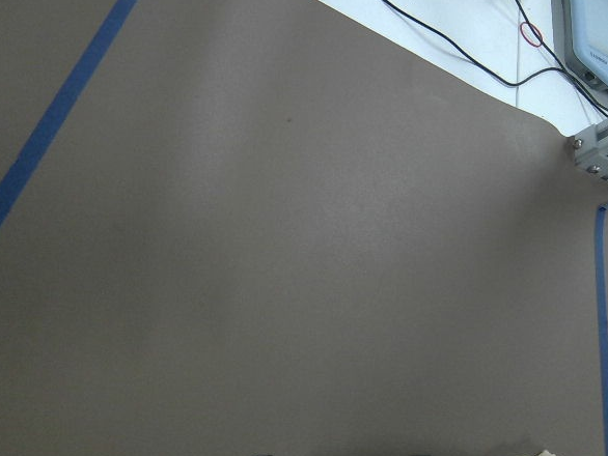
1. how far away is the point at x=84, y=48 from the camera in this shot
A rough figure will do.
about 0.27 meters
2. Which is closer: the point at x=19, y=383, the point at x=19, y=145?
the point at x=19, y=383
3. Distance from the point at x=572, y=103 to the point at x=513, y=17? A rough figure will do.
about 0.15 meters
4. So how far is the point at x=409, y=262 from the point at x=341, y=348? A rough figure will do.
about 0.08 meters
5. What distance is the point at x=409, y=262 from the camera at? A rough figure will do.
about 0.31 meters
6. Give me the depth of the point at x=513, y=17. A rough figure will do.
about 0.67 meters
